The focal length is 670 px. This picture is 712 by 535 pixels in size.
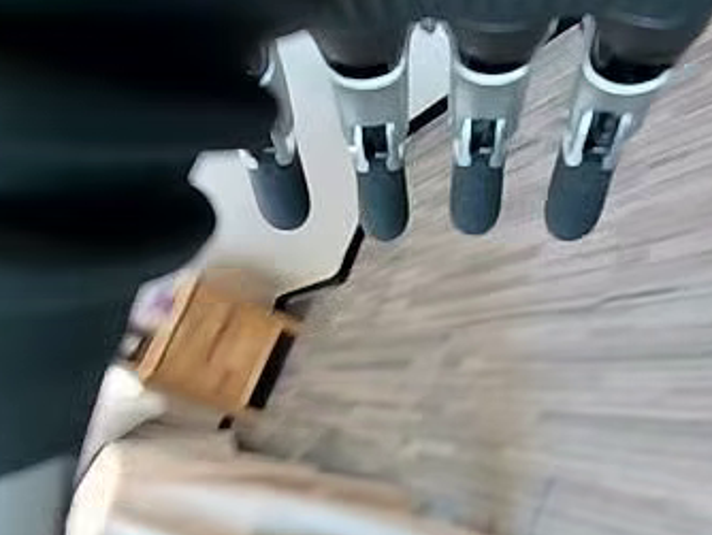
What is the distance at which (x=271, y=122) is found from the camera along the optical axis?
88 mm

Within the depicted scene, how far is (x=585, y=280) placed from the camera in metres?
1.154

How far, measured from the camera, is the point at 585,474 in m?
0.921

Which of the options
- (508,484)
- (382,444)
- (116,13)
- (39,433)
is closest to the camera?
(116,13)

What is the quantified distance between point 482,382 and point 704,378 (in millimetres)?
459

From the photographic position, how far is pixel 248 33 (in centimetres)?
7.6

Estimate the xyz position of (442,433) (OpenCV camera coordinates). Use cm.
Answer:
(16.7, 32.2, 127.0)

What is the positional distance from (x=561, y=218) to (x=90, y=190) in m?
0.149

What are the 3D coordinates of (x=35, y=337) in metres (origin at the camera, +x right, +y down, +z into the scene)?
(-0.041, 0.009, 0.087)

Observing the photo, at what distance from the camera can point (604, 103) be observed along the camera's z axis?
5.00 inches

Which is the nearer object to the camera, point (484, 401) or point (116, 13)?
point (116, 13)

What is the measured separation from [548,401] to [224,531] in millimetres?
561

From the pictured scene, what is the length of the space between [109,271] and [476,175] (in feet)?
0.499

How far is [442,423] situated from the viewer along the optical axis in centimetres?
128.8

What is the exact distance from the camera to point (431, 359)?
4.770 ft

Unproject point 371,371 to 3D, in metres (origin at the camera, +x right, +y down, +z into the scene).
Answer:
(0.041, 0.264, 1.672)

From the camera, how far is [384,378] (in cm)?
159.7

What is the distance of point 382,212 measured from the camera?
229mm

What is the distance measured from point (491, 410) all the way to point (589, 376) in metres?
0.218

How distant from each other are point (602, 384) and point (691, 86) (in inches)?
22.52

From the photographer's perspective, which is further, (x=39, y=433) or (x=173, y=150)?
(x=39, y=433)

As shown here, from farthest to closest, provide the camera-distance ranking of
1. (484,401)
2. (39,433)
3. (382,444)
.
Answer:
(382,444)
(484,401)
(39,433)
